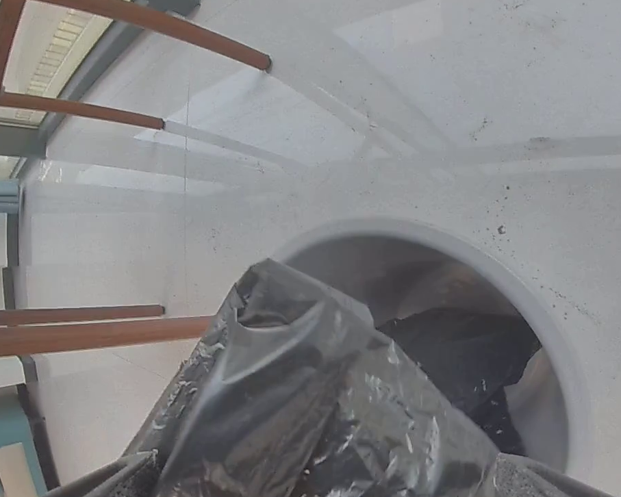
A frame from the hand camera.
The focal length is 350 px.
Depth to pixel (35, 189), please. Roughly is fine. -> approx. 180cm
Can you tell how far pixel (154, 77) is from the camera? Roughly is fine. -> approx. 84cm
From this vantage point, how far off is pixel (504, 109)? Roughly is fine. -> approx. 35cm
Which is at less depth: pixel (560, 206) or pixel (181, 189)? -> pixel (560, 206)
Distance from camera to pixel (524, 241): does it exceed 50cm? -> no
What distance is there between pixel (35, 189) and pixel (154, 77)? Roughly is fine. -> approx. 154cm
